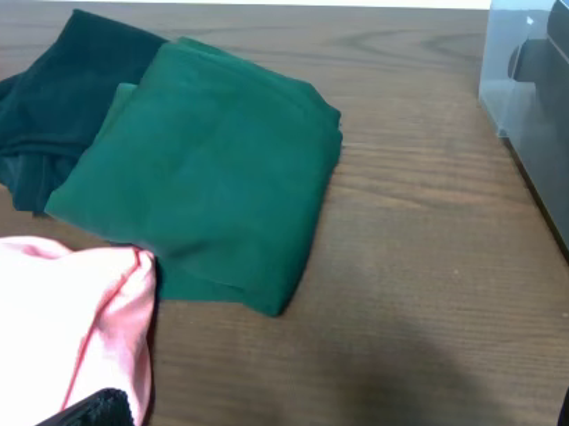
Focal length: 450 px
how far forward along the gripper's axis is the dark green cloth near x=197, y=182 relative to the finger tips
(in centimetres)
Answer: ~15.9 cm
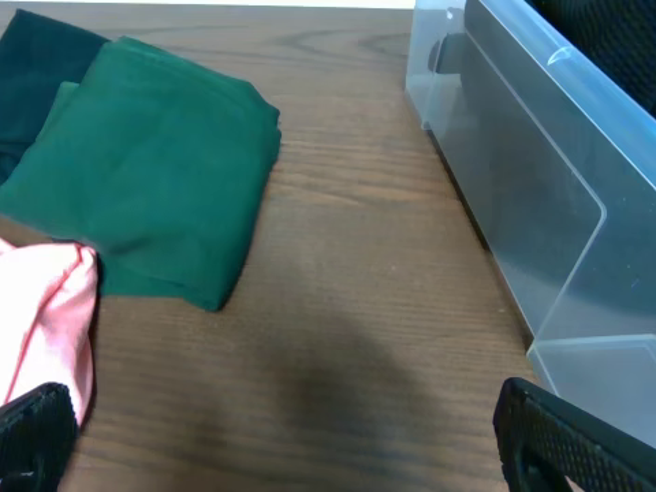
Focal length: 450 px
how far forward along the gripper's axis is the dark green cloth near x=138, y=179 relative to the finger tips
(in centimetres)
Answer: ~15.9 cm
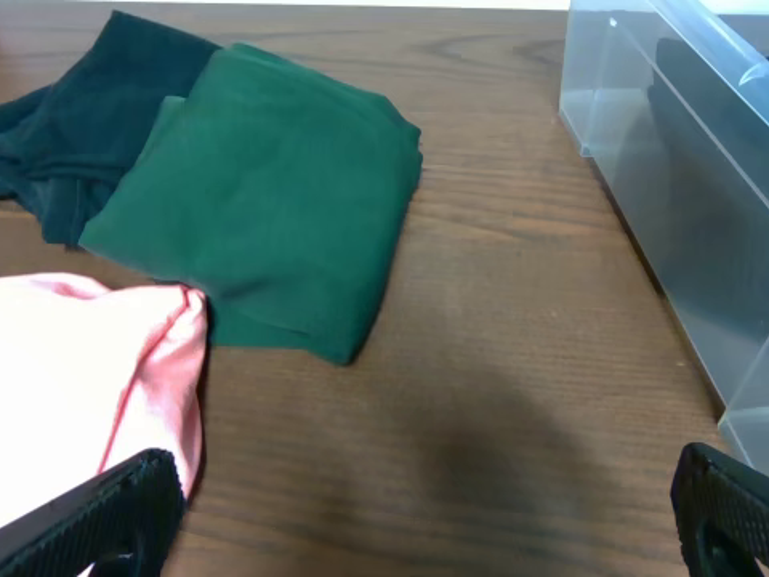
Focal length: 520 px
how far forward along the gripper's axis is the pink garment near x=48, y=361 relative to the finger tips
(in centimetres)
Answer: ~9.7 cm
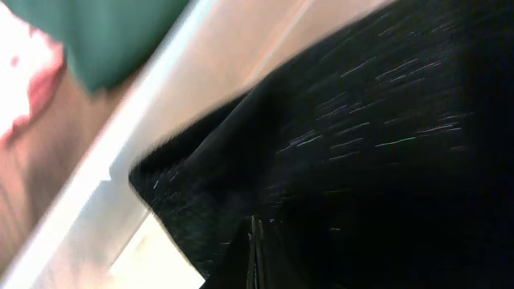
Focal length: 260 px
how far forward along the gripper's axis is the green garment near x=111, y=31 relative to the finger tips
(in centimetres)
Answer: ~15.4 cm
